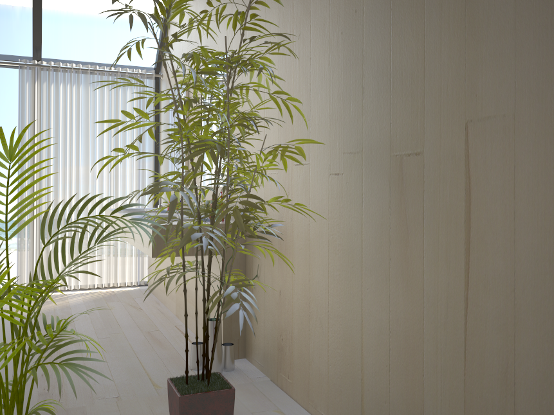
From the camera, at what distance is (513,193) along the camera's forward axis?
4.63ft

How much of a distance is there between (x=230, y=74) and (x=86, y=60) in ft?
46.3

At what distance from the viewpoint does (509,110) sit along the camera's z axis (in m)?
1.41

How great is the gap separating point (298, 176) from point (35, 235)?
3474mm

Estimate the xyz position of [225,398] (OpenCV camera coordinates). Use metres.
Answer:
(-0.18, 0.67, 2.04)

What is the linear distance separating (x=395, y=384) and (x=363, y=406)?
0.25m

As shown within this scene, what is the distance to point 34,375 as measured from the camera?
1687 millimetres

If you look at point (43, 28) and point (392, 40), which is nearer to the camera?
point (392, 40)

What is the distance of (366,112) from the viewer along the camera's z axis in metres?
2.05

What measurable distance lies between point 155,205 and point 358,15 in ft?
12.9

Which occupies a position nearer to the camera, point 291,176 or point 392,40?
point 392,40

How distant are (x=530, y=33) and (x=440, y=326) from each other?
85 centimetres

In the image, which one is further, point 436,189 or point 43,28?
point 43,28

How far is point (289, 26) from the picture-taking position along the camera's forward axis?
2672 mm

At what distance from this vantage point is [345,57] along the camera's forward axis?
7.15ft

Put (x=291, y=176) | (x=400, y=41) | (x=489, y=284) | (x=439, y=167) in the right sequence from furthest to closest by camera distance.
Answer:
(x=291, y=176), (x=400, y=41), (x=439, y=167), (x=489, y=284)

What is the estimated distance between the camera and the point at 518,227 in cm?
140

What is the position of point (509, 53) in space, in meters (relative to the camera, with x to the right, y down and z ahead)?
(0.59, -0.39, 1.41)

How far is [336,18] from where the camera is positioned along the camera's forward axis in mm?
2243

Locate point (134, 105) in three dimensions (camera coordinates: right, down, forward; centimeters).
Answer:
(-136, -99, 547)

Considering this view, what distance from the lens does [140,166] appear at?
5515mm

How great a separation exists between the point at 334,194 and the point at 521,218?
972mm

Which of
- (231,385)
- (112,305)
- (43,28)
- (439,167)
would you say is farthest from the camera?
(43,28)
